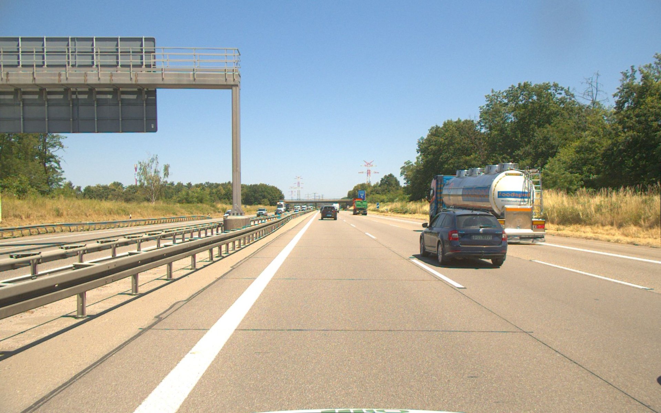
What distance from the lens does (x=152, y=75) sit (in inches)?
1052

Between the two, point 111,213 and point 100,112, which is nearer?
point 100,112

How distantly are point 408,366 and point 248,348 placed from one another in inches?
70.3

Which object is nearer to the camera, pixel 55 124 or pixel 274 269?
pixel 274 269

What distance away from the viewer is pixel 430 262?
15.8 m

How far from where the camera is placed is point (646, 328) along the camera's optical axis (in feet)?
23.6

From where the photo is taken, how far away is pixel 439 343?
6323 millimetres

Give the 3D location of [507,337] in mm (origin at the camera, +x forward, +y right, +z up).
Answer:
(6703, 2076, -1538)

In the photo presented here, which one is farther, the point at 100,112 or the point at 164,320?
the point at 100,112

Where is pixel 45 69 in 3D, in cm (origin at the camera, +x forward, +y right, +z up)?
(2716, -1416, 621)

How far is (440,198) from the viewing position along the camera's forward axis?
119 ft

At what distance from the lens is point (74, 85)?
26.6 m

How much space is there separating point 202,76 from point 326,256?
1366cm

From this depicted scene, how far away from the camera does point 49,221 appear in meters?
50.3

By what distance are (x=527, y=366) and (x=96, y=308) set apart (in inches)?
242

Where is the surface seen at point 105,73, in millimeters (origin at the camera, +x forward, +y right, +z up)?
(27813, -11525, 6206)

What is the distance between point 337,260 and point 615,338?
33.1ft

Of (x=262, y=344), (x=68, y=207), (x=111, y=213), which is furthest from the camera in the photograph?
(x=111, y=213)

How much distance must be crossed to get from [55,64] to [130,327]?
2490 cm

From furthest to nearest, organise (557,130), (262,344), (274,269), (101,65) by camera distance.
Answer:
1. (557,130)
2. (101,65)
3. (274,269)
4. (262,344)

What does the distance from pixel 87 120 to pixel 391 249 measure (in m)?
17.2

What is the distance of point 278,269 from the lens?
13.6 m

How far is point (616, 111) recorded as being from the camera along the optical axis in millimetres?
46031
